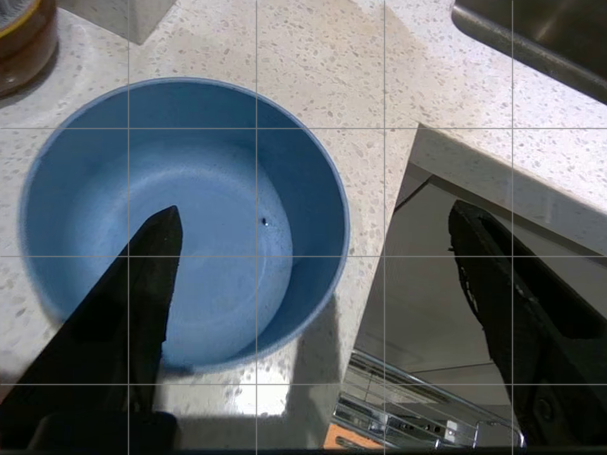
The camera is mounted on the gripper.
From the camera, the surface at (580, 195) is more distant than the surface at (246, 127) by 7.2 cm.
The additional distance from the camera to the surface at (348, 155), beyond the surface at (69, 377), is 16.9 cm.
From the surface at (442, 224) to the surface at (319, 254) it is 20.1 cm.
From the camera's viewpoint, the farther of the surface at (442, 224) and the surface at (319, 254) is the surface at (442, 224).
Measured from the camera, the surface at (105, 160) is 18.4 cm away.
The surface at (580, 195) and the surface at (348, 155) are 15.5 cm apart.
